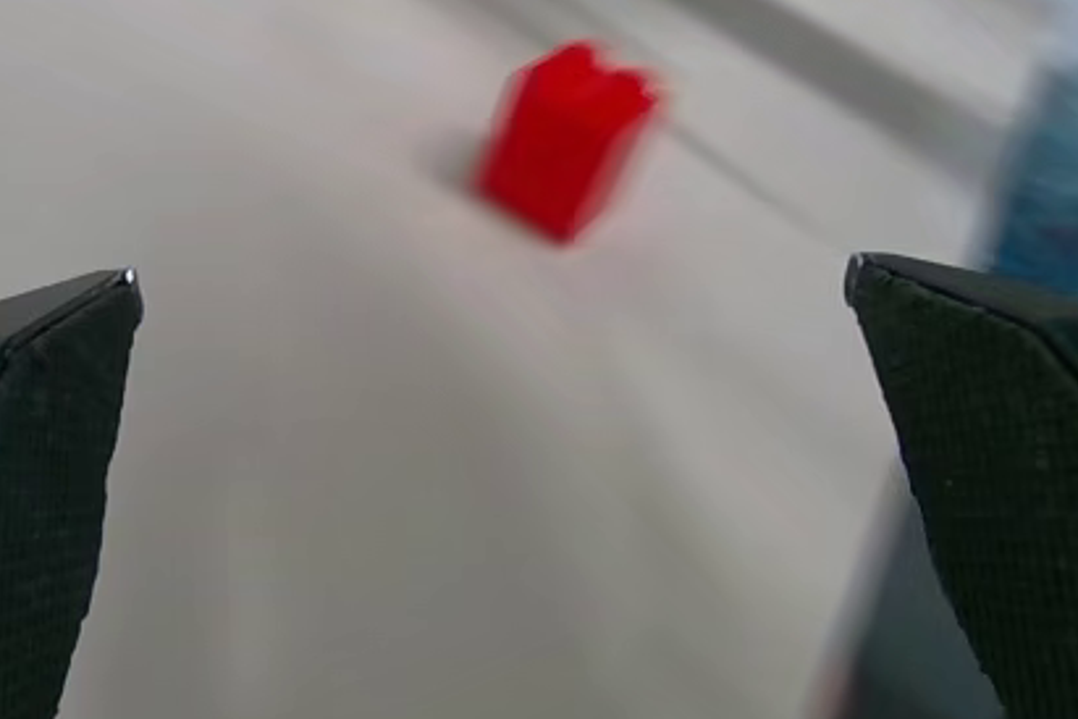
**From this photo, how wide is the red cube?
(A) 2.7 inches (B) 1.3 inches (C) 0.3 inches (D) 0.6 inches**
(B) 1.3 inches

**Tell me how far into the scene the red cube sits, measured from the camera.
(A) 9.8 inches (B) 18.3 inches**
(A) 9.8 inches

